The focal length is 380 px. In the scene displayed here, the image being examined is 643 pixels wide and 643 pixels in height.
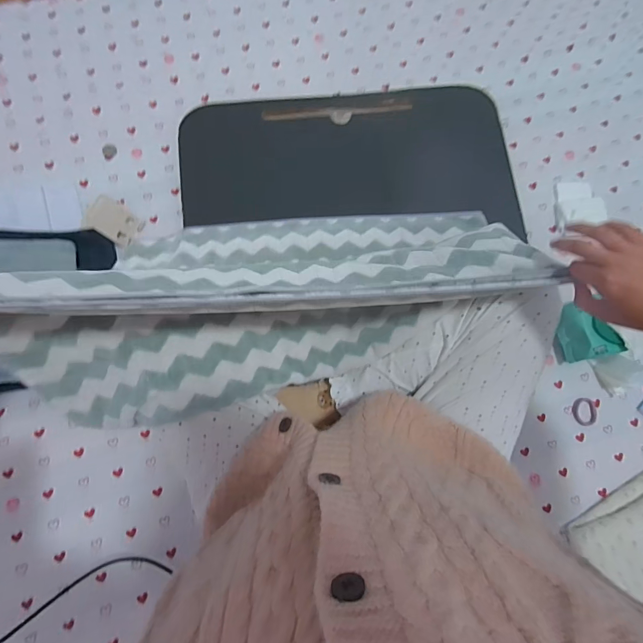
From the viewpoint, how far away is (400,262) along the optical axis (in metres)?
0.513

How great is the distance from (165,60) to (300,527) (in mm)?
868

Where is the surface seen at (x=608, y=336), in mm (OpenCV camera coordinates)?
(453, 25, 578)

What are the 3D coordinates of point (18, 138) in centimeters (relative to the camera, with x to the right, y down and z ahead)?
(-53.8, -32.4, 72.5)

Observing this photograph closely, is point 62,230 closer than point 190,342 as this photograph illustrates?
No

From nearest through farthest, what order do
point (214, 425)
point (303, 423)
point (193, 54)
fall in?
point (303, 423) < point (214, 425) < point (193, 54)

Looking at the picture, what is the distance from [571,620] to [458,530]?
0.253 feet

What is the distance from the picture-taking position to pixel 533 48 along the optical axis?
78.3cm

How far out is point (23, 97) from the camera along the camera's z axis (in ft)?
2.450

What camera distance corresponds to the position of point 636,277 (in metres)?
0.351

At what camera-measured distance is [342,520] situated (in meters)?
0.272

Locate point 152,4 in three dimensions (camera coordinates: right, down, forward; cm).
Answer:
(-33.3, -62.7, 80.4)

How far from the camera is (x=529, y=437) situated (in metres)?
0.613

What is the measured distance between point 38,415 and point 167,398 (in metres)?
0.283

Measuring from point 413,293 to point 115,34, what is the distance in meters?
0.815

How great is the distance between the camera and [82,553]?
0.560 metres

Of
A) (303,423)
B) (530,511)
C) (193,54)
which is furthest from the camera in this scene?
(193,54)

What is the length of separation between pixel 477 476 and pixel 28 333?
537 millimetres

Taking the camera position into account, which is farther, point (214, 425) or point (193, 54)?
point (193, 54)

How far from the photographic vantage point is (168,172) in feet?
2.376

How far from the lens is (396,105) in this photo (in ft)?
2.408

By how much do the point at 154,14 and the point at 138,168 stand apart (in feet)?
1.087

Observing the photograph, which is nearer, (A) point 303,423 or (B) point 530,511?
(B) point 530,511
